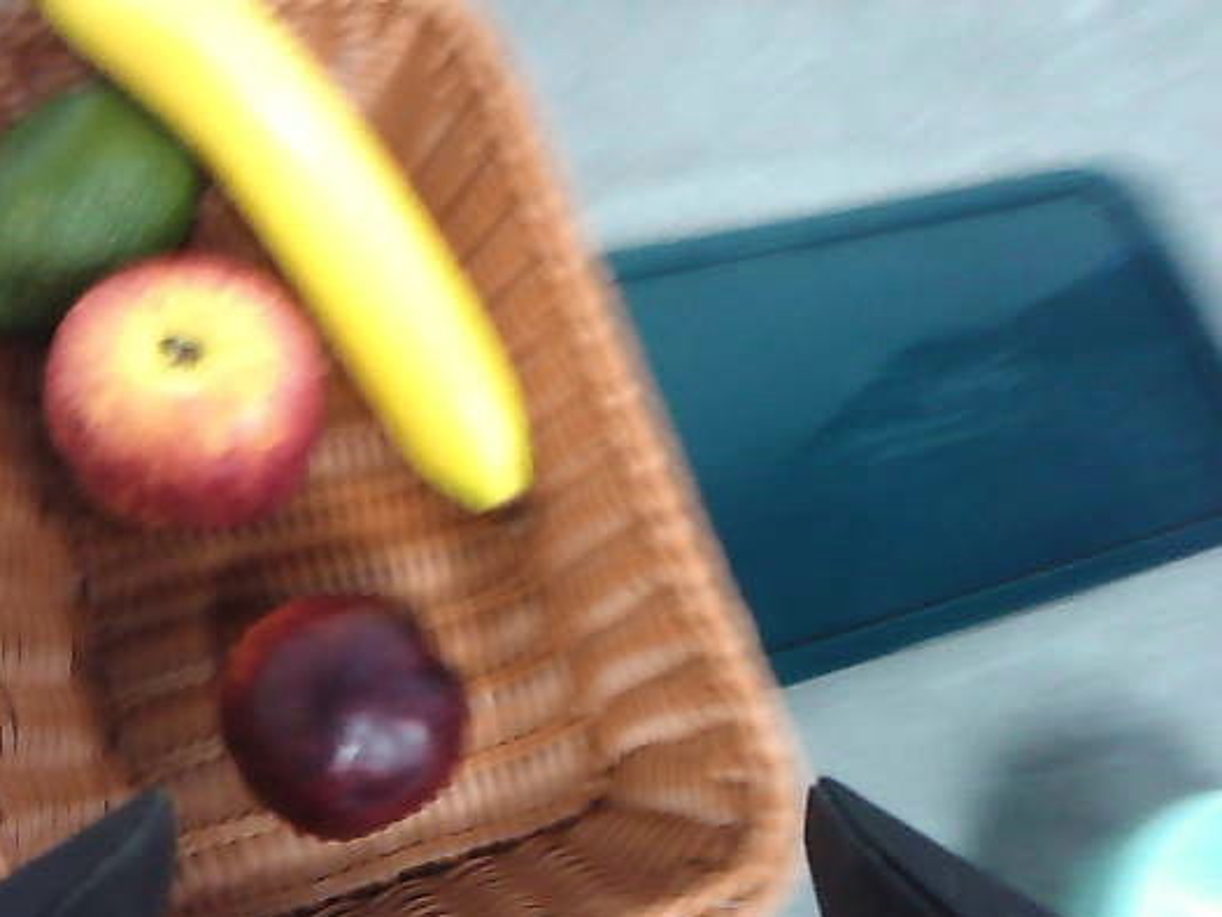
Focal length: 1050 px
[INFO] width across the round red-and-yellow apple (millimeters): 66
[INFO] the long yellow banana depth estimate (millimeters): 287
